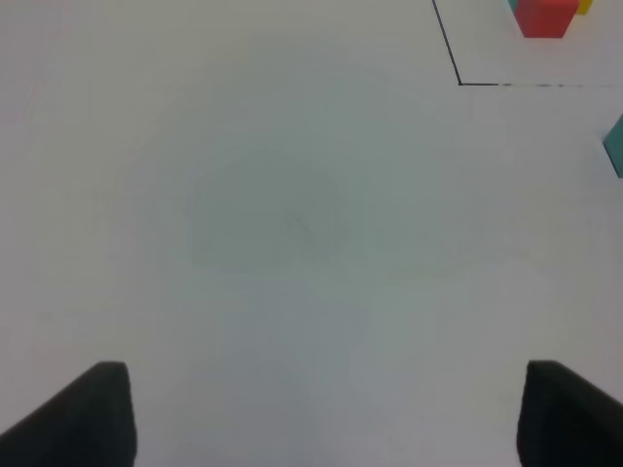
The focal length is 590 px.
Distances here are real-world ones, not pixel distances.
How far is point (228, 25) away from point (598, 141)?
11.45 inches

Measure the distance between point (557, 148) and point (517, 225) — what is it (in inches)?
3.10

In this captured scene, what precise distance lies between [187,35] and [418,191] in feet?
0.72

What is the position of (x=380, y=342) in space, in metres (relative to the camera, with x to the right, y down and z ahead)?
(0.039, 0.062, 0.328)

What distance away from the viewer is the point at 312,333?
32.9 centimetres

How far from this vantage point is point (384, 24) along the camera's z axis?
1.591 ft

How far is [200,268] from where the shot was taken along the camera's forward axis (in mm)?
347

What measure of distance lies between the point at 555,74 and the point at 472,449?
0.30m

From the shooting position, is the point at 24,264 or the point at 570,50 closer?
the point at 24,264

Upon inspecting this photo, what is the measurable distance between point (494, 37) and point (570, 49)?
0.200ft

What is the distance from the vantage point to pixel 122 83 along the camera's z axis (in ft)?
1.41

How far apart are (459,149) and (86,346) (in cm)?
27.0

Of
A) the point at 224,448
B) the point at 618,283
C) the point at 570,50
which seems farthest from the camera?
the point at 570,50

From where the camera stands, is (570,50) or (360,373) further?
(570,50)

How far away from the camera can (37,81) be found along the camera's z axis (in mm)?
424

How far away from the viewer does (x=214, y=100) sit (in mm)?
425

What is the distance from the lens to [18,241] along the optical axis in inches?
13.79

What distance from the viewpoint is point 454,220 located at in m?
0.38

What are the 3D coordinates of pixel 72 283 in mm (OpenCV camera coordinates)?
(-134, 30, 337)

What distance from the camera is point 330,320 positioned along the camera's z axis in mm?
333

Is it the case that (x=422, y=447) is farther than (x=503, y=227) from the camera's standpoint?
No

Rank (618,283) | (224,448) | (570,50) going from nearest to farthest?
(224,448)
(618,283)
(570,50)

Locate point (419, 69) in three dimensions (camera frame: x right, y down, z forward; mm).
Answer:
(83, -123, 457)
